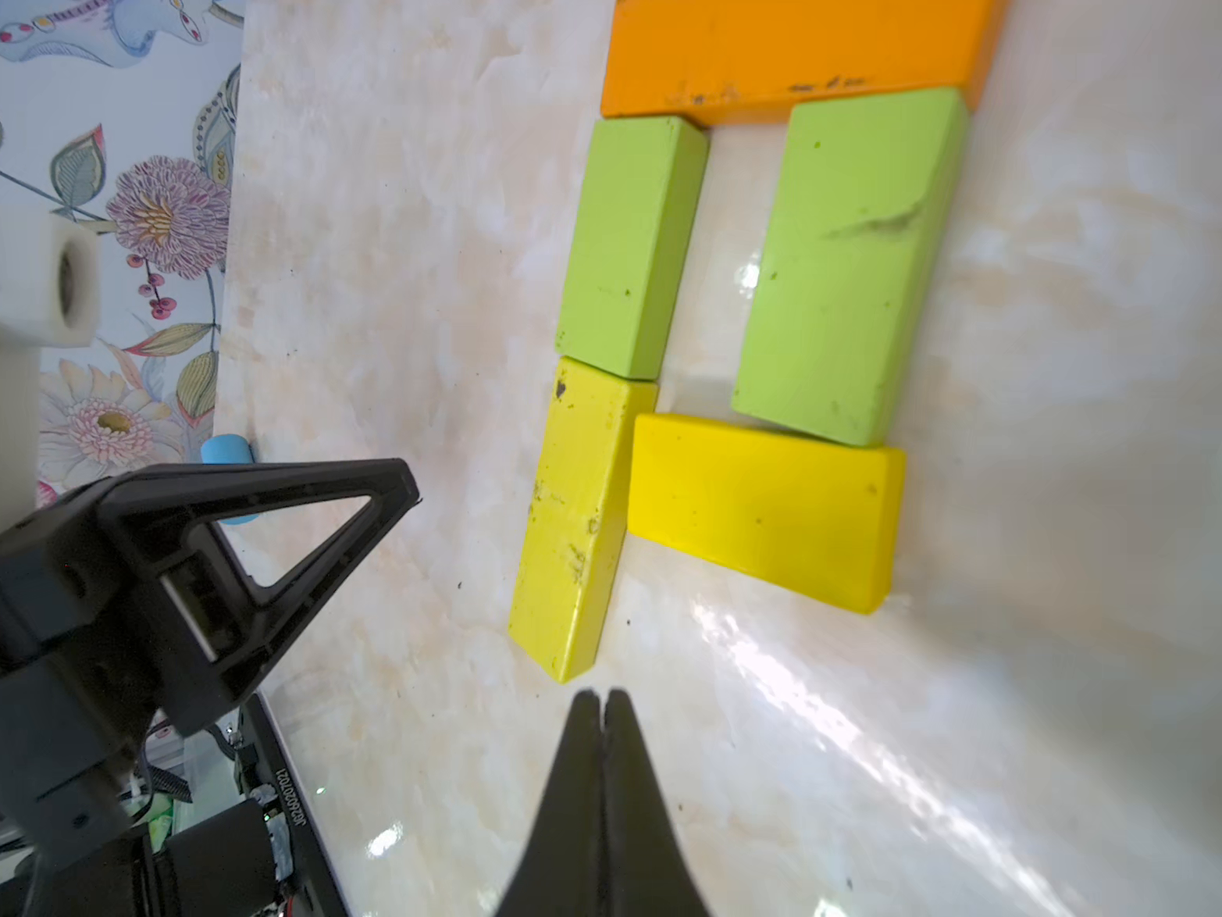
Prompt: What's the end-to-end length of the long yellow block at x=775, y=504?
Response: About 62 millimeters, I think.

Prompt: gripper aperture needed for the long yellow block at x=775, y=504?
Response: I'd say 30 millimeters.

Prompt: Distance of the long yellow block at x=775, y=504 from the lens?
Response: Roughly 113 millimeters from the viewpoint.

